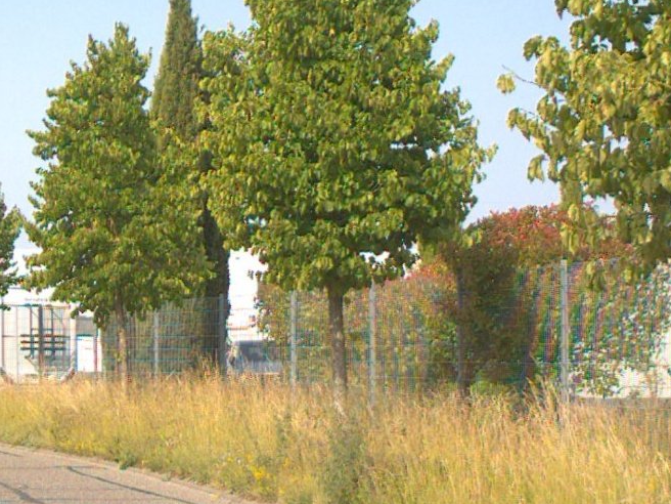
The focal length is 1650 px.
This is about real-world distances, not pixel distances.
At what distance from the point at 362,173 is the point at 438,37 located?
204 centimetres

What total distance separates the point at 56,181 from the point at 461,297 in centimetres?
642

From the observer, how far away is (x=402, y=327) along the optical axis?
890 inches

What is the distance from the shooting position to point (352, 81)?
15.6 m

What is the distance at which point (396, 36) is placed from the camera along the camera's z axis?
53.4 feet

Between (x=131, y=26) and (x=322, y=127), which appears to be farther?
(x=131, y=26)

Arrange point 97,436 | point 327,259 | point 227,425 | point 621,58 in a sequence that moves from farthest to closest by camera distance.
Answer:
point 97,436, point 227,425, point 327,259, point 621,58

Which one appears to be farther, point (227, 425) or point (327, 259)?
point (227, 425)

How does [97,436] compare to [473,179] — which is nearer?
[473,179]

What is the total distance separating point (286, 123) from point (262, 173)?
1.71 feet

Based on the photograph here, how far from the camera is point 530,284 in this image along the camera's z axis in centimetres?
1915

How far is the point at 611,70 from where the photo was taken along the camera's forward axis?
899 centimetres

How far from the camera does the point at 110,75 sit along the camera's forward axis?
2365 cm

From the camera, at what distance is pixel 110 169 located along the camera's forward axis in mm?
23680

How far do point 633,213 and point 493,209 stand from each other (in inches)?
426

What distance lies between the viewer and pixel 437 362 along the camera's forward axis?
22.3m

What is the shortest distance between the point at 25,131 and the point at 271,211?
8020 millimetres

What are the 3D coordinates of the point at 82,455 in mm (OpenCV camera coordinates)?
(-3343, 2566, 21640)

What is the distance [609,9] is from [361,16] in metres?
6.57

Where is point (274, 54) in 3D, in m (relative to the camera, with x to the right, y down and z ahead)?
(-0.58, -1.79, 15.93)

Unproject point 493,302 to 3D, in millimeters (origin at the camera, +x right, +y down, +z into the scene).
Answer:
(1834, 568, 19826)

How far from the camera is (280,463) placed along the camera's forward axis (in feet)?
51.6

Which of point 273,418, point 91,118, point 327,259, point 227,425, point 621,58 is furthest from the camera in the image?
point 91,118
